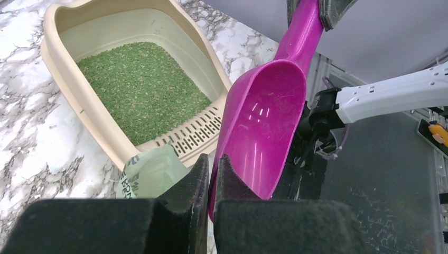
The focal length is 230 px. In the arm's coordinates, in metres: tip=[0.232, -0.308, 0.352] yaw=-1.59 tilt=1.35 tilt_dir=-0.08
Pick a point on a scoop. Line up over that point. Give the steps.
Scoop: pixel (265, 102)
Going straight down, the gripper lands at: (214, 158)
Gap right in the image ≈ 0.040 m
Gap up in the image ≈ 0.051 m
Image right, in the arm's axes = (cos(yaw), sin(yaw)) = (cos(-1.59), sin(-1.59)) = (-0.019, -1.000)
Image up, in the arm's axes = (-sin(yaw), cos(yaw)) = (1.000, -0.019)
Move = gap right * image right + gap up * image up = 0.040 * (-0.019, -1.000) + 0.051 * (1.000, -0.019) = (0.050, -0.041) m
New position = tip + move = (0.232, -0.308) + (0.050, -0.041) = (0.282, -0.349) m
Distance to move = sqrt(0.050^2 + (-0.041)^2) = 0.065 m
Already lined up (within 0.02 m)? 0.065 >= 0.02, so no
